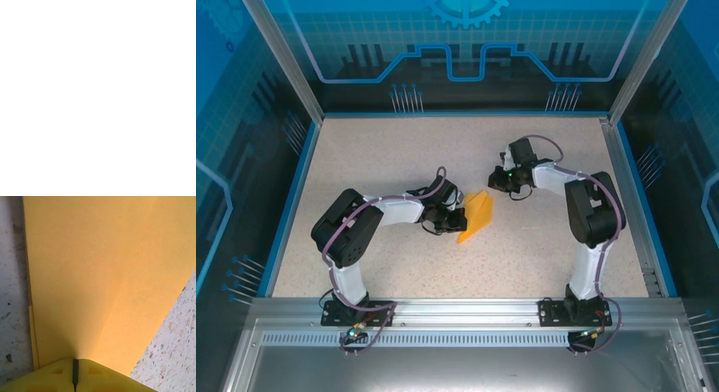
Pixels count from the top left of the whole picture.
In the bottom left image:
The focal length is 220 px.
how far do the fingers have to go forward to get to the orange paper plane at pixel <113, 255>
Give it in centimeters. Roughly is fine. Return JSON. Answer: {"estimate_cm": 2}
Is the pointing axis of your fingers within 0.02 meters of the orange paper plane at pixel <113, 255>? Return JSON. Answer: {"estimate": false}
